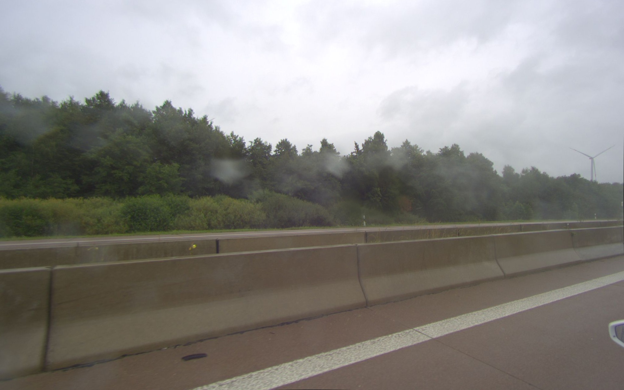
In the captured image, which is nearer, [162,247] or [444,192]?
[162,247]

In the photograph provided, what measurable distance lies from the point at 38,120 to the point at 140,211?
21257 mm

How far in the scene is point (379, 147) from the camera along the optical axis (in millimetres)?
67551

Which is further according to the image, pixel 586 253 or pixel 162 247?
pixel 586 253

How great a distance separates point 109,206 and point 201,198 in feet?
22.7

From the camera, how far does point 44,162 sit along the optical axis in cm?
3481

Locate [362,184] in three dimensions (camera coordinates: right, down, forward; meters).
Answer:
(8.43, -2.20, 55.98)

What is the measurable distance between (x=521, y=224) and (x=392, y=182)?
171 feet

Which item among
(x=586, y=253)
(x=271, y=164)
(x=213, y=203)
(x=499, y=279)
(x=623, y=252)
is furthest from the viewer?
(x=271, y=164)

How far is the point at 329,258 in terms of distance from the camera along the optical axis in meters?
4.42

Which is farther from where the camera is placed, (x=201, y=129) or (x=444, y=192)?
(x=444, y=192)

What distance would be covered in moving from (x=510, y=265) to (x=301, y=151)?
199ft

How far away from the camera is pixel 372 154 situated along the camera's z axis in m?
65.9

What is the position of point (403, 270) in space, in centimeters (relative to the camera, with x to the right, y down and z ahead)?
(144, 114, 516)

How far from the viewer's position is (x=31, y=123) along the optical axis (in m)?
33.3

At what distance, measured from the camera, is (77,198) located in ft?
83.4

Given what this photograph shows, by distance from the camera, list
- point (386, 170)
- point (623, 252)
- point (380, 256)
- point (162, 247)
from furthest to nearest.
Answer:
point (386, 170), point (623, 252), point (162, 247), point (380, 256)

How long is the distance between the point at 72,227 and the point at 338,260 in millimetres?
23453

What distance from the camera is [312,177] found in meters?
49.9

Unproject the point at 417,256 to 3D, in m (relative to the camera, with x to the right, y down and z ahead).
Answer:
(1.71, 0.93, 5.29)

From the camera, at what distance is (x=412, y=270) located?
17.1 feet

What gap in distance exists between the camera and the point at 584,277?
6.27m

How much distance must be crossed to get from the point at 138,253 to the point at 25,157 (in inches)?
1506
